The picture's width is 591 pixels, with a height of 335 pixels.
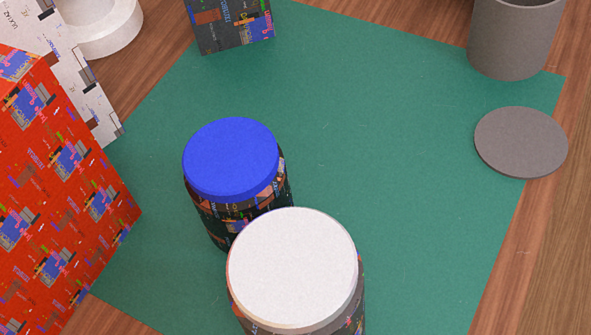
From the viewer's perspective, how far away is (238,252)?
0.36 metres

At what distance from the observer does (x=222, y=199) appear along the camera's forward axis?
43.9 cm

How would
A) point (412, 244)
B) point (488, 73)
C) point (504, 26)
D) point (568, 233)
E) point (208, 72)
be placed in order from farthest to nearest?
point (568, 233) → point (208, 72) → point (488, 73) → point (504, 26) → point (412, 244)

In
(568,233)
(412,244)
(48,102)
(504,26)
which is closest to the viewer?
(48,102)

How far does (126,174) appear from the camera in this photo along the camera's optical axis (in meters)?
0.59

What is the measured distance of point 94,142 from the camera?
0.46 m

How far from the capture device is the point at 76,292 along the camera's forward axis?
0.50 m

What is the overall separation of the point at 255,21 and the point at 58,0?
0.727 feet

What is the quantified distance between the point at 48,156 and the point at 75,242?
9.1 cm

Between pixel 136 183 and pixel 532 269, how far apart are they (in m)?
0.38

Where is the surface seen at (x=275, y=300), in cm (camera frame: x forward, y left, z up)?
(34.2, 1.2, -7.8)

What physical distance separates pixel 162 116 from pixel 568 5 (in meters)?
0.47

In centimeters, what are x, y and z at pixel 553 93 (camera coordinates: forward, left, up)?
(58.8, -26.2, 7.5)

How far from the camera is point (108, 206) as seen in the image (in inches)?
19.92

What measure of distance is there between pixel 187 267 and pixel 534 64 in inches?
15.66

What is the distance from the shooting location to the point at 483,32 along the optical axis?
0.57 m

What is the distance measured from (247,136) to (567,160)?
1.15m

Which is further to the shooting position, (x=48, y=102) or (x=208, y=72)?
(x=208, y=72)

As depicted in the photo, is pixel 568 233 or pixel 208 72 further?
pixel 568 233

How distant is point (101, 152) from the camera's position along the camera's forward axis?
18.71 inches

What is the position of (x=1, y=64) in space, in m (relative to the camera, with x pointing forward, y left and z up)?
(0.387, 0.196, 0.069)

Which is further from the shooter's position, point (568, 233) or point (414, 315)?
point (568, 233)

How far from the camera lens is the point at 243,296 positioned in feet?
1.13
